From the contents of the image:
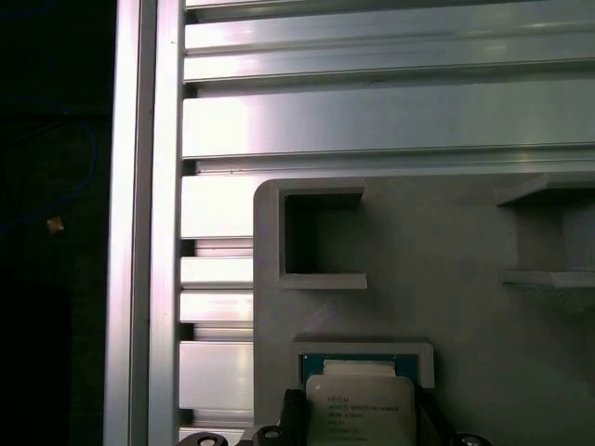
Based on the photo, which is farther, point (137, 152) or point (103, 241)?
point (103, 241)

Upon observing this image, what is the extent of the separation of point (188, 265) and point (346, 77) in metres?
0.12

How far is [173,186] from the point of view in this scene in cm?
17.5

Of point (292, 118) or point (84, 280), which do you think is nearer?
point (292, 118)

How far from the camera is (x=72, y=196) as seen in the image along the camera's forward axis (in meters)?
1.14

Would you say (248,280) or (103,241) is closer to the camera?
(248,280)

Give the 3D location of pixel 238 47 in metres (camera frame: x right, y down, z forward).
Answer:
(-0.030, -0.094, 0.190)

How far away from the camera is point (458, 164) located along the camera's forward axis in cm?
17.5

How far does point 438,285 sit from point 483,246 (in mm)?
26

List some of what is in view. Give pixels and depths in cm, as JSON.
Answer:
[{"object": "cpu", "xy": [362, 413], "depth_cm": 14.3}]

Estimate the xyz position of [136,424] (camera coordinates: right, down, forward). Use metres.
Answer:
(-0.074, 0.090, 0.168)

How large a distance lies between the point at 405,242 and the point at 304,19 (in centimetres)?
12.5

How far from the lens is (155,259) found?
172mm

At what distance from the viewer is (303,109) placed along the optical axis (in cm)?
18.0

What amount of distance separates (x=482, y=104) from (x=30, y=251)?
133.0cm

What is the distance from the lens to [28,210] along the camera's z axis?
1141 mm

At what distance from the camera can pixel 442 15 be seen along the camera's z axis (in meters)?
0.18

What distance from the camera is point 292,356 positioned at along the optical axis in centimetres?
16.0
